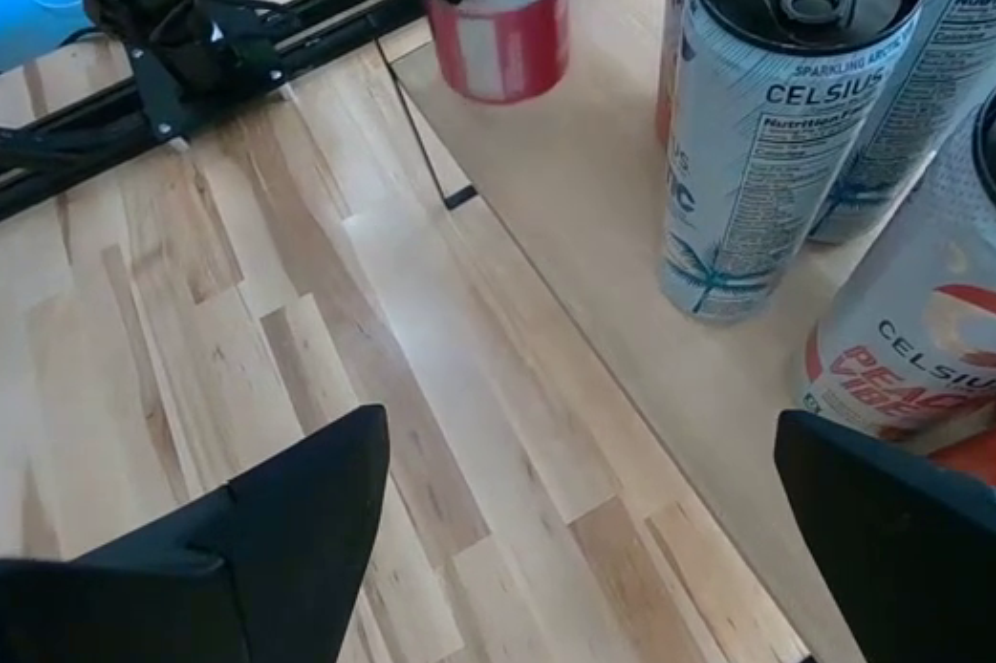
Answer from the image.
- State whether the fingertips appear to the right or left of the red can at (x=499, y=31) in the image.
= right
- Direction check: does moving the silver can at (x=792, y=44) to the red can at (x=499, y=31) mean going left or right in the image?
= left
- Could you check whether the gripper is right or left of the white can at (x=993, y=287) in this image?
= left
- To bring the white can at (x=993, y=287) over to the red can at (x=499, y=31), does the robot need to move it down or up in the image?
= up
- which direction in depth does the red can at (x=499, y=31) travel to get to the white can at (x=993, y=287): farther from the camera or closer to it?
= closer
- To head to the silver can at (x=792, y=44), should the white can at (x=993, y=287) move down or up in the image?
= up
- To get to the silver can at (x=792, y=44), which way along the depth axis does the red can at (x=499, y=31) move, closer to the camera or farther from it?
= closer
